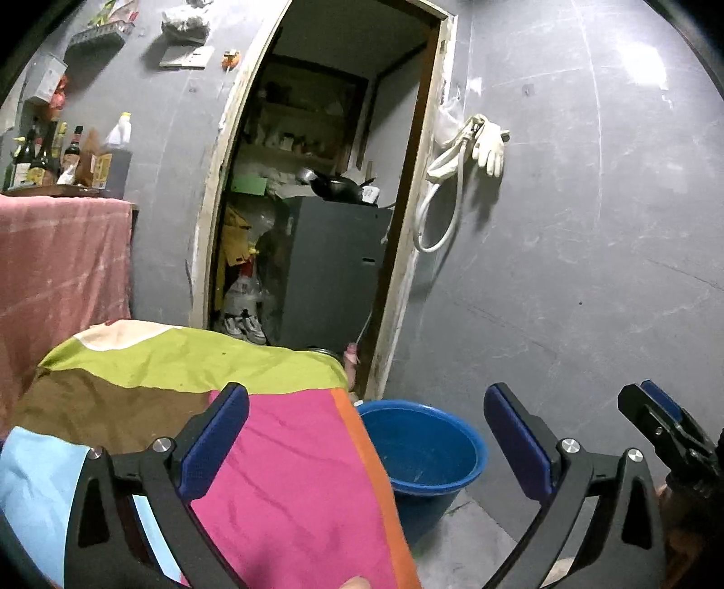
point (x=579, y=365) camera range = 20.3 inches.
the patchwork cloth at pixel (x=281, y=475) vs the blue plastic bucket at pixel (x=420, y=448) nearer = The patchwork cloth.
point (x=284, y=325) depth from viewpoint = 50.2 inches.
